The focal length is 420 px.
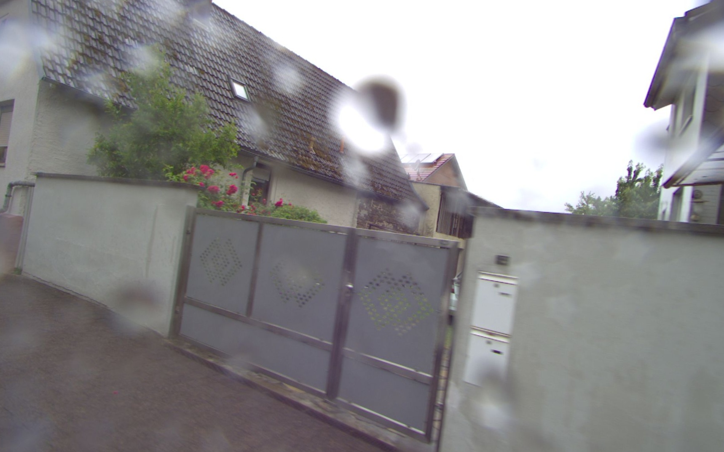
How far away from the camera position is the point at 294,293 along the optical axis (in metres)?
4.04

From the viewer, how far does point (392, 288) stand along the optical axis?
11.7 ft

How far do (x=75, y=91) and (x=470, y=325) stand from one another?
9.19 m

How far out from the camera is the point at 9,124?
9.38 m

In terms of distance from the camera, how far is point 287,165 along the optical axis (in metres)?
12.0

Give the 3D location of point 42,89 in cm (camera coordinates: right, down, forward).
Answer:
(-599, -245, 803)

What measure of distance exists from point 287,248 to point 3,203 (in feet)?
25.3

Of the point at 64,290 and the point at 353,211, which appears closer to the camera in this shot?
the point at 64,290

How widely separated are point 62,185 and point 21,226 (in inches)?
67.3

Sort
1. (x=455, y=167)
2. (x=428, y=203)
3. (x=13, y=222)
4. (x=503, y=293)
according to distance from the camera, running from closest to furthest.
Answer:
(x=503, y=293)
(x=13, y=222)
(x=428, y=203)
(x=455, y=167)

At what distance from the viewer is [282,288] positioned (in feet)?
13.8

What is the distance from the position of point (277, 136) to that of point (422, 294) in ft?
34.0

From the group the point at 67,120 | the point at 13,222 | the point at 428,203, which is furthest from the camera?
the point at 428,203

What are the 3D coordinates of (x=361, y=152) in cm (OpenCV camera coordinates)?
(0, -285, 1691)

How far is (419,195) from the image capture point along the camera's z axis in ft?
60.2

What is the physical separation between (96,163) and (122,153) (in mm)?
635

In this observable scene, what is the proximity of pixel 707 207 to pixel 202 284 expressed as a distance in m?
7.49

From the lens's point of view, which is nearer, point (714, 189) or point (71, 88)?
point (714, 189)

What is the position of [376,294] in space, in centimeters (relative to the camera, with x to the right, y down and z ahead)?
(13, 58, 358)

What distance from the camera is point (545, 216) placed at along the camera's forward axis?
282 cm

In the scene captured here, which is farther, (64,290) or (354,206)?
(354,206)

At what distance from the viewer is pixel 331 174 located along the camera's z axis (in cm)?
1355

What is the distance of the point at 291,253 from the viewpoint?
4.21 metres
